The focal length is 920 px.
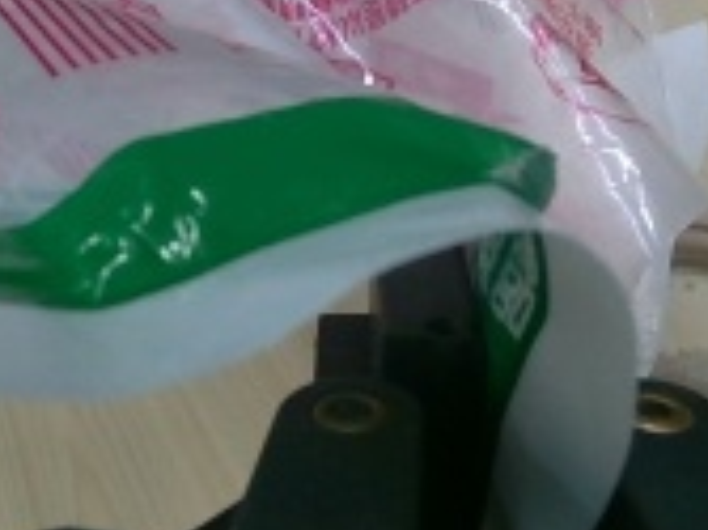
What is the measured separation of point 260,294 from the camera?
0.227 feet

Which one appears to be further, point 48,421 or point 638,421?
point 48,421

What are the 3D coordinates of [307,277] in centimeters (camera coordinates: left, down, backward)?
(0.3, 0.1, -6.1)

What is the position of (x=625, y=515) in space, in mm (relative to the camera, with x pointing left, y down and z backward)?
(-19, 18, -66)

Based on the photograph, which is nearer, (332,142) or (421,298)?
(332,142)

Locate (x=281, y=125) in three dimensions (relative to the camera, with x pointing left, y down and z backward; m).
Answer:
(0.005, -0.010, -0.063)

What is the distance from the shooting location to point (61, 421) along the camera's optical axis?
30.0cm

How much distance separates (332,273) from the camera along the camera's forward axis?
2.29 inches

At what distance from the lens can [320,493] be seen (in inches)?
2.57

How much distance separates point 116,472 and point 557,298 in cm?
23.6

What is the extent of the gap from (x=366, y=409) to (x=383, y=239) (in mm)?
23

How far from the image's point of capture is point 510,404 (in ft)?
0.25

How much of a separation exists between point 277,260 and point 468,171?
1.4 cm

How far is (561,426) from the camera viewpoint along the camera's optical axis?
71 millimetres

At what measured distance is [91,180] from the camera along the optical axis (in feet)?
0.24

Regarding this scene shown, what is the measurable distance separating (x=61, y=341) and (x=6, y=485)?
0.25m

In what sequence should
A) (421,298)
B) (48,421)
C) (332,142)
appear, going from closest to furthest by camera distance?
(332,142) → (421,298) → (48,421)

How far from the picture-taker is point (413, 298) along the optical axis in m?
0.09

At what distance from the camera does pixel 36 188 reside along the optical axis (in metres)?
0.07

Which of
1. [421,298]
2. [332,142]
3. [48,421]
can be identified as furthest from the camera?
[48,421]

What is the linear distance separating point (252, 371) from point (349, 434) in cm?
21.8
